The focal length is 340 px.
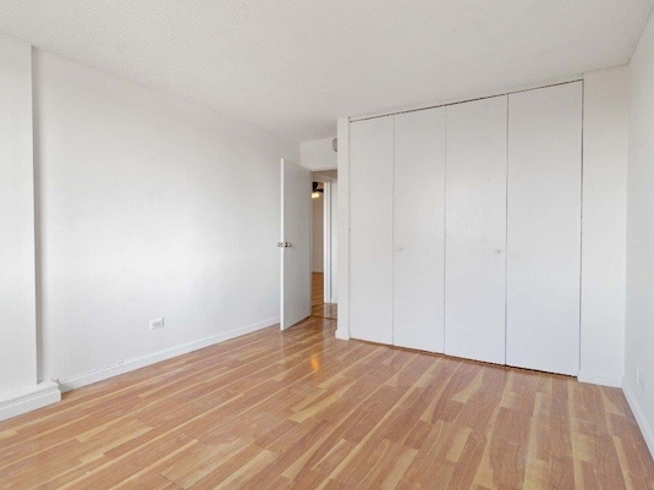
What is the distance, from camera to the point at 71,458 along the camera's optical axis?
65.6 inches

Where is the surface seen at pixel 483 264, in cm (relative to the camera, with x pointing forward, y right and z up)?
(296, 136, -17)

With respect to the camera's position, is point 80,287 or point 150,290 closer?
point 80,287

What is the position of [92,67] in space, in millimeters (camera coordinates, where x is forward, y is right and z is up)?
(2461, -1706, 1290)

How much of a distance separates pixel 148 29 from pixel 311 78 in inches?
44.7

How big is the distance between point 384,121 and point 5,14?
9.51ft

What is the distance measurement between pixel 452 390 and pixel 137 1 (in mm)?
2855

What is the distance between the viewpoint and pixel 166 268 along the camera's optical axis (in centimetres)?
303

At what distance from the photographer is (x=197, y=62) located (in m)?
2.38

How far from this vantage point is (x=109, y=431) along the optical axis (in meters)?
1.91

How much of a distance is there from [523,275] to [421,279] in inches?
33.7

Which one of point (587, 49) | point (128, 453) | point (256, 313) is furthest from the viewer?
point (256, 313)

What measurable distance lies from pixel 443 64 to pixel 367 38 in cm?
66

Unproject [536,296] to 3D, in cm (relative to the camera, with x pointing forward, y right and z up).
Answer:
(276, 169, -41)

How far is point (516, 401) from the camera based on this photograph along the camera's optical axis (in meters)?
2.29

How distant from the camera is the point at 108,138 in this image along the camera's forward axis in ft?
8.50

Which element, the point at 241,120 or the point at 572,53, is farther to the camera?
the point at 241,120

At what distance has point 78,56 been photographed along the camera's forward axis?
7.52ft

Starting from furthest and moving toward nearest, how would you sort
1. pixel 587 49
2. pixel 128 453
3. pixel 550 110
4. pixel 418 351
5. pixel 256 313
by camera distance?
pixel 256 313
pixel 418 351
pixel 550 110
pixel 587 49
pixel 128 453

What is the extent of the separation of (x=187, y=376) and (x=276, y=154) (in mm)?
2729

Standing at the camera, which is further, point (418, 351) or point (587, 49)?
point (418, 351)

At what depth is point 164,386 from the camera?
2.50 m

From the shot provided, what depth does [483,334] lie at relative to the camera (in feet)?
9.75
